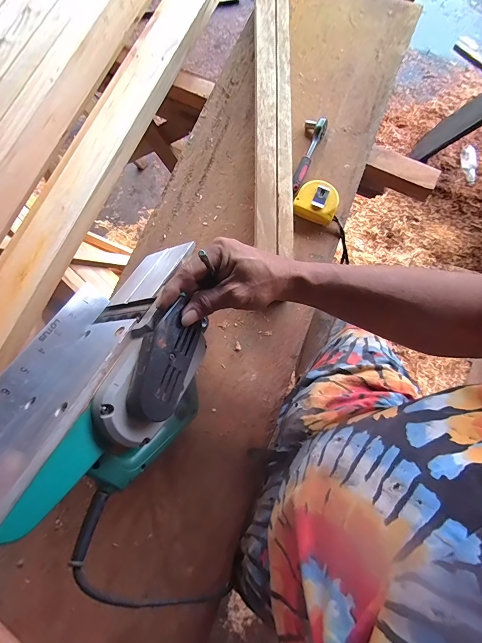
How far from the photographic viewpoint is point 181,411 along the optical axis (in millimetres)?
422

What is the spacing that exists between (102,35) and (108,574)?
0.91 m

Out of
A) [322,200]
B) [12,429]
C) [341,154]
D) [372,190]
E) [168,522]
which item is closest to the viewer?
[12,429]

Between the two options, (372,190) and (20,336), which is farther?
(372,190)

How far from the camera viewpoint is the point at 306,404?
0.49m

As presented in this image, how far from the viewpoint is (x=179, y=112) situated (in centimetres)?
73.1

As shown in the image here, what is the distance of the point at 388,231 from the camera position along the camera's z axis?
4.553ft

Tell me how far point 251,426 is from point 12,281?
0.45 metres

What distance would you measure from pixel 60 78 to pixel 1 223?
0.28 m

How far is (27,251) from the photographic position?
523 mm

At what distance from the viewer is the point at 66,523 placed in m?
0.42

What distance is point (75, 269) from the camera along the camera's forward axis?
108.4cm

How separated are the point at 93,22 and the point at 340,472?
843 mm

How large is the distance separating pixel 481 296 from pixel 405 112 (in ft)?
5.79

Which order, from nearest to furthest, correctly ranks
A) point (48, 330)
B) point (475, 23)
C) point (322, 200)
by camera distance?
point (48, 330)
point (322, 200)
point (475, 23)

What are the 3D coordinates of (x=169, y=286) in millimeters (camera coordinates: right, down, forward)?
(-72, -35, 319)

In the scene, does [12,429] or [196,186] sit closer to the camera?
[12,429]

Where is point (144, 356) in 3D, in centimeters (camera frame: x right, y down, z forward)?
(-9.2, 3.4, 30.1)

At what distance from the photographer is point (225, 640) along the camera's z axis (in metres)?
1.13

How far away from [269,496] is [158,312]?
27.9 centimetres

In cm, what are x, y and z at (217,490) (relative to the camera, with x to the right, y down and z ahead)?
(-3.2, 23.8, 44.4)

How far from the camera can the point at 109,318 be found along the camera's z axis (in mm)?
378

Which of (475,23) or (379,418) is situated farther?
(475,23)
